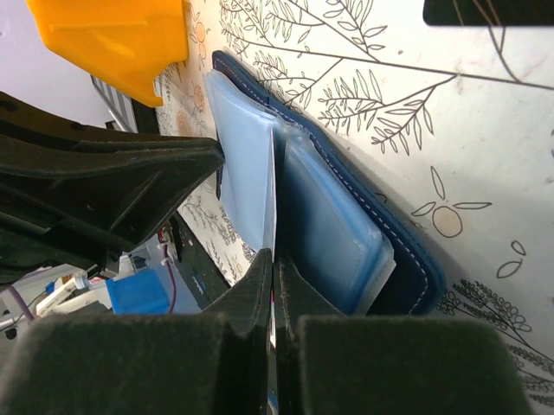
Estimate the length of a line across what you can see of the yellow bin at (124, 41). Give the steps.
Actual size ≈ 7.3 cm
Opposite edges: (57, 53), (187, 53)
Size in pixels = 187 − 57 = 130 px
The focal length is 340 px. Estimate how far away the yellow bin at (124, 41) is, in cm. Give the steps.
Distance from the camera = focal length × actual size ÷ size in pixels = 340 × 7.3 ÷ 130 = 19.1 cm
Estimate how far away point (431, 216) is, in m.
0.098
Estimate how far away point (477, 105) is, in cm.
7.8
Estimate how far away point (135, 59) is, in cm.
19.7
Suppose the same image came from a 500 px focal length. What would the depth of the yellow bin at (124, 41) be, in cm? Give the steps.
Distance from the camera = focal length × actual size ÷ size in pixels = 500 × 7.3 ÷ 130 = 28.1 cm
